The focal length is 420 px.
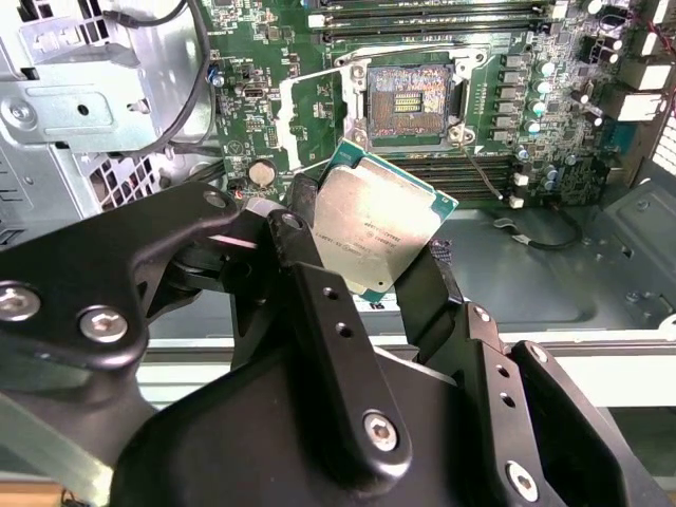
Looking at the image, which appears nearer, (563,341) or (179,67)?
(563,341)

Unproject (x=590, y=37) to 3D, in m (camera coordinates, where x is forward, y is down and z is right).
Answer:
(0.270, -0.140, 0.166)

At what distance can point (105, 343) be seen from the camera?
0.060 metres

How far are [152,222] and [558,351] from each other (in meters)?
0.225

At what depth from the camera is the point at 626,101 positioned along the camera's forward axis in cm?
26.9

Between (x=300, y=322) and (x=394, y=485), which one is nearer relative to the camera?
(x=394, y=485)

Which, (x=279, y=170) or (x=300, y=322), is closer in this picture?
(x=300, y=322)

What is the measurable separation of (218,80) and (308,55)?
67 mm

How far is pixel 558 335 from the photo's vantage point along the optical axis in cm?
22.8

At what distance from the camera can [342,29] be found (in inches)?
10.68

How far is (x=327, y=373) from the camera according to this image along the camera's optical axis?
69 mm

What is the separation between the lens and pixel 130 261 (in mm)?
75

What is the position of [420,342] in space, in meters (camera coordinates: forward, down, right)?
(0.132, 0.029, 0.027)

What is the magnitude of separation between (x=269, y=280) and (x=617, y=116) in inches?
11.19

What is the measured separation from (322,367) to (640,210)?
0.287m

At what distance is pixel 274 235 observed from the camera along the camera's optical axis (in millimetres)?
106

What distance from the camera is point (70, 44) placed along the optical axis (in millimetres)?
244
